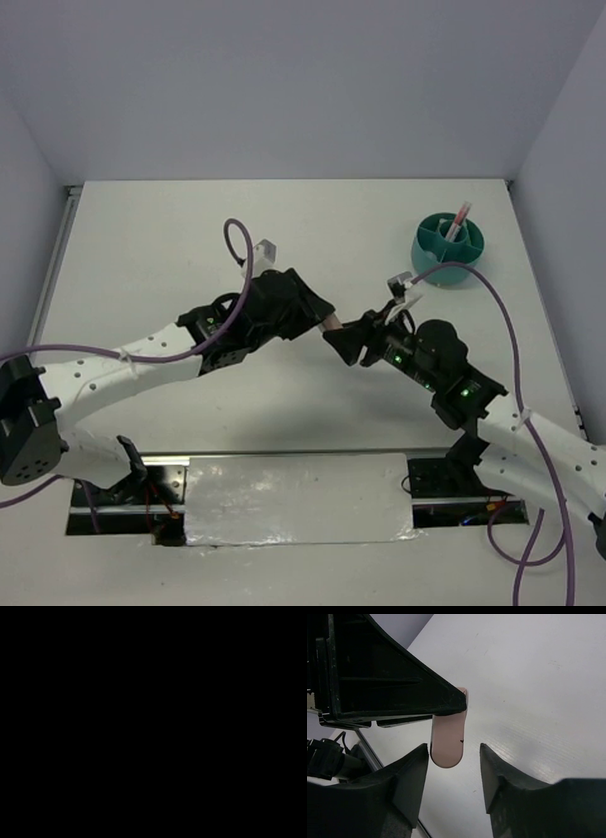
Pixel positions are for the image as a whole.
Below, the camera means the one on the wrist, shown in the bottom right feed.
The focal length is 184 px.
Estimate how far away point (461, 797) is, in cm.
31.9
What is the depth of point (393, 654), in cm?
12.3
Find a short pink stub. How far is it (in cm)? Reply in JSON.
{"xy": [447, 736], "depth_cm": 12.9}
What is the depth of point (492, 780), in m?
0.090
